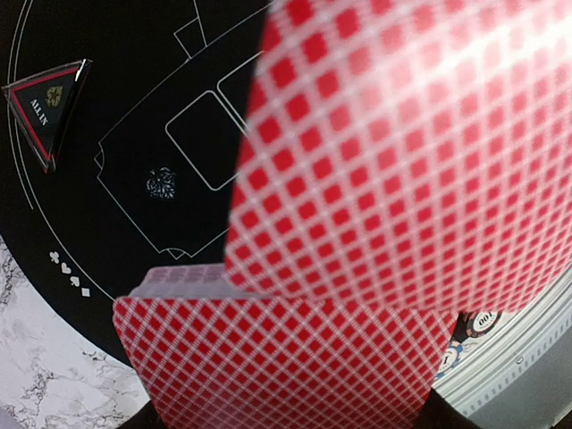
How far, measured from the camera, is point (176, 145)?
0.491 ft

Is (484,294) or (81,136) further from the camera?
(81,136)

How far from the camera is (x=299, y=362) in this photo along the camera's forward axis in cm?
5.0

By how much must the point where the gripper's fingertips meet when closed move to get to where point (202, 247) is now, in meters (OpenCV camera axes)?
(-0.052, -0.038, 0.076)

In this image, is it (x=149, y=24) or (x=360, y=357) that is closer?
(x=360, y=357)

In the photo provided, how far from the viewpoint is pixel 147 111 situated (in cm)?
14.2

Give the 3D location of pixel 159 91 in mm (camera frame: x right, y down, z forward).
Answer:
(-70, -68, 140)

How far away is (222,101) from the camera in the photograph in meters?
0.15

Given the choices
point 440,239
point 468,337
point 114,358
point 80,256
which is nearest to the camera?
point 440,239

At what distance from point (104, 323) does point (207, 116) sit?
0.16 metres

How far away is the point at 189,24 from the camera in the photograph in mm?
130

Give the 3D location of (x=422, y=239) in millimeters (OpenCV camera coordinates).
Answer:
(19, 3, 41)

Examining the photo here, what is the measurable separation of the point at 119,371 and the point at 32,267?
10.6cm

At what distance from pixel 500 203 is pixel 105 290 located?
210mm

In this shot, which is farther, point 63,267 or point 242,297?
point 63,267

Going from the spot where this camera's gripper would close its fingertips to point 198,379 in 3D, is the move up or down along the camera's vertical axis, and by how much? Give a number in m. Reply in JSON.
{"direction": "up", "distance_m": 0.022}

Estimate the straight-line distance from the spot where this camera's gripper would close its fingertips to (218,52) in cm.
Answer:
15.2

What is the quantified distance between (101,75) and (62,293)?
0.15 metres

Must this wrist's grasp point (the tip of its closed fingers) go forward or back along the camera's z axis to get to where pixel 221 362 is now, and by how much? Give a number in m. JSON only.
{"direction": "back", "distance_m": 0.044}

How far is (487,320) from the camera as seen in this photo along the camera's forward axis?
0.20m

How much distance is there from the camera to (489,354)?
239 mm

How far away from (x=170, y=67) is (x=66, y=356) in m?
0.24

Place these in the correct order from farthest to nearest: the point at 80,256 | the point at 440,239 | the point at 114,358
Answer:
the point at 114,358 > the point at 80,256 > the point at 440,239

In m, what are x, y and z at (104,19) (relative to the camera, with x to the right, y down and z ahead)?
(-0.106, -0.113, 0.121)

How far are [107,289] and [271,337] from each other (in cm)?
17.3

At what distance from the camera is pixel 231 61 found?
0.458ft

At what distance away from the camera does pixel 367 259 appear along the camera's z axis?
0.04m
